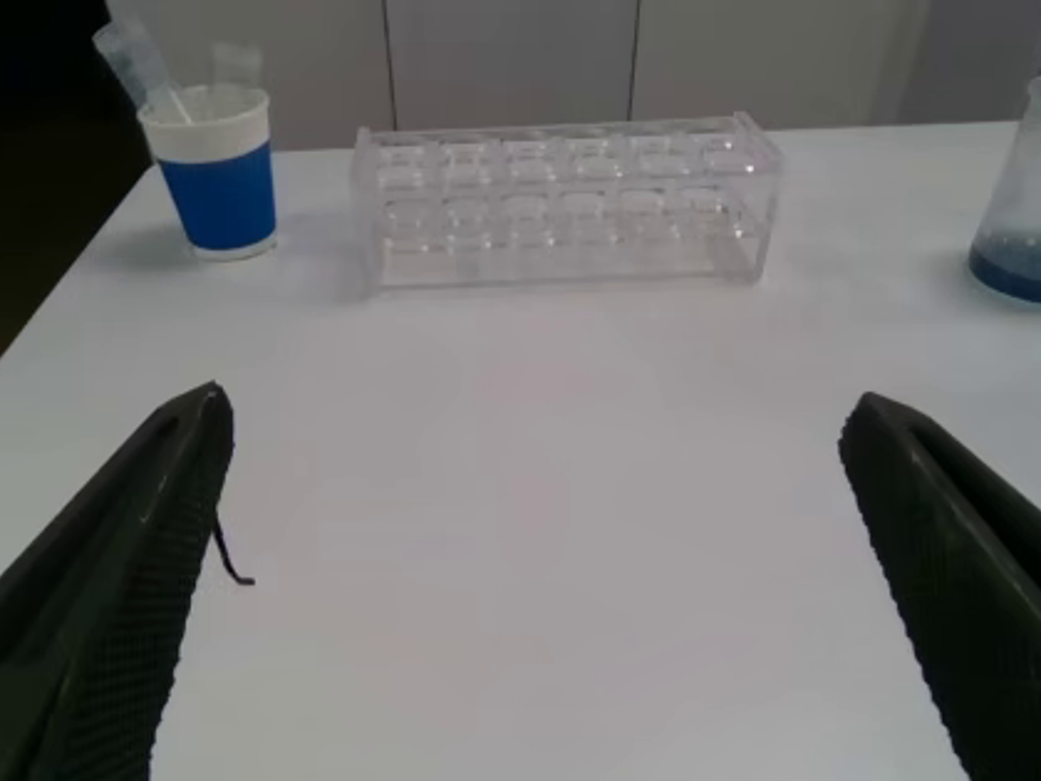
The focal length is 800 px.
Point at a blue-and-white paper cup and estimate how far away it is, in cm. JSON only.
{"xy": [214, 152], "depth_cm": 47.1}
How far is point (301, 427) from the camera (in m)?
0.389
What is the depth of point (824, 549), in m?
0.317
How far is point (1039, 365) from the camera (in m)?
0.400
